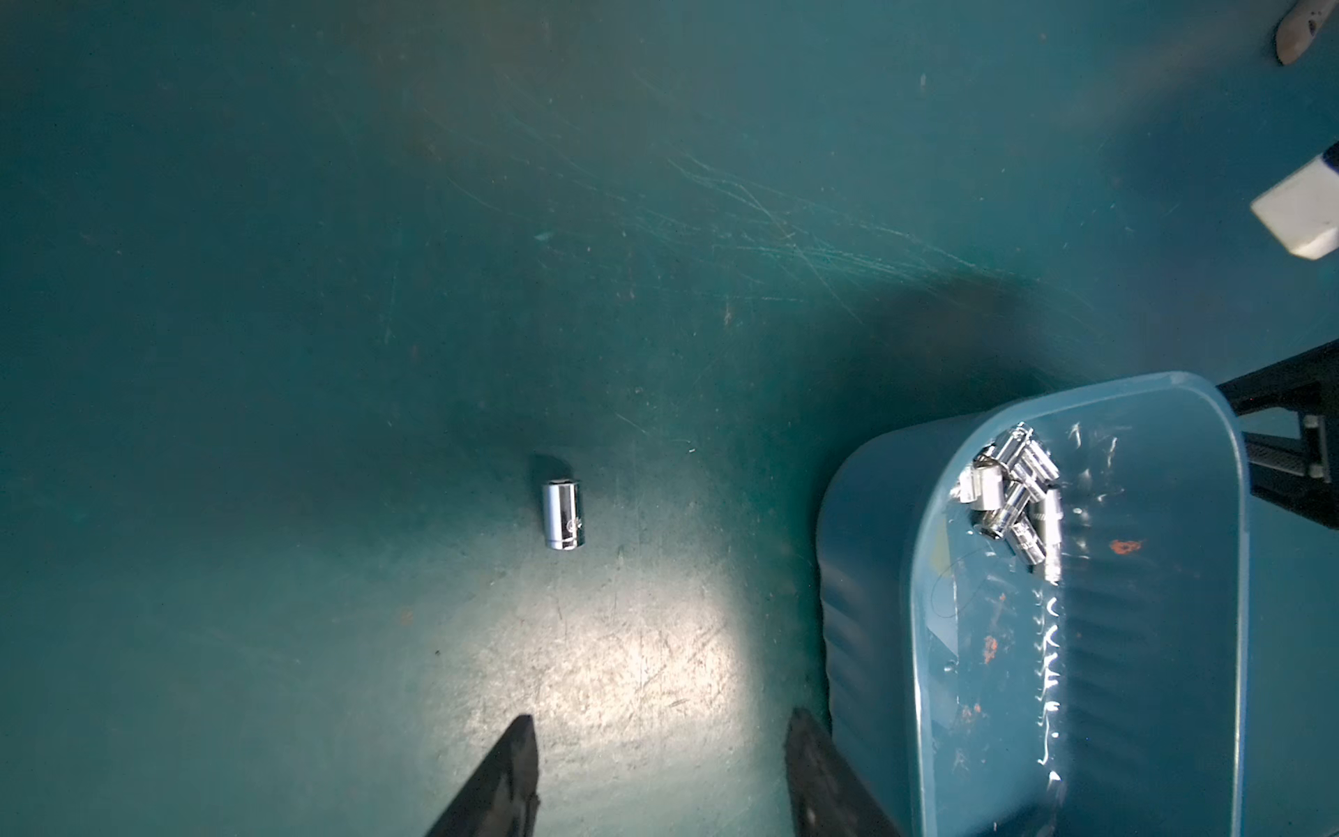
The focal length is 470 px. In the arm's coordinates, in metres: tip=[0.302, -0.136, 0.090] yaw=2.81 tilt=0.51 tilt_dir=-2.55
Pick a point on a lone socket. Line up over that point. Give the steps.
Lone socket: pixel (563, 514)
Going straight down, the gripper lands at: (596, 571)
Offset right in the image: about -0.012 m
Offset up in the image: about 0.022 m
Image right, in the arm's axes = (cos(yaw), sin(yaw)) = (cos(2.81), sin(2.81)) = (-0.946, 0.326)
Image up, in the arm's axes = (-sin(yaw), cos(yaw)) = (-0.326, -0.946)
Move = offset right * image right + offset up * image up = -0.012 * (-0.946, 0.326) + 0.022 * (-0.326, -0.946) = (0.004, -0.025) m
Target = tip + move = (0.302, -0.136) + (0.004, -0.025) = (0.306, -0.161) m
Distance to move = sqrt(0.004^2 + (-0.025)^2) = 0.025 m
Lined up before moving (within 0.02 m)? 0.025 >= 0.02, so no
